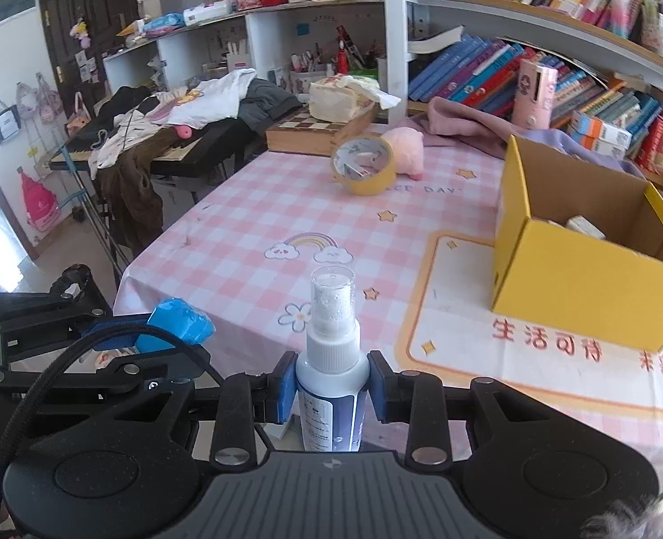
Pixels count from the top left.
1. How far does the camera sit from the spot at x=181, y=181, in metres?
1.178
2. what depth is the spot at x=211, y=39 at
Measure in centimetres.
98.9
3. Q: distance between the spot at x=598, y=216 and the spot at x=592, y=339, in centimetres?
21.2
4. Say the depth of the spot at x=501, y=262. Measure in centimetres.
30.8
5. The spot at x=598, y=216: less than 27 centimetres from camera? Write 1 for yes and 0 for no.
0
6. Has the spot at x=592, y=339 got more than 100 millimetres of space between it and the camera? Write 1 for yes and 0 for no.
1
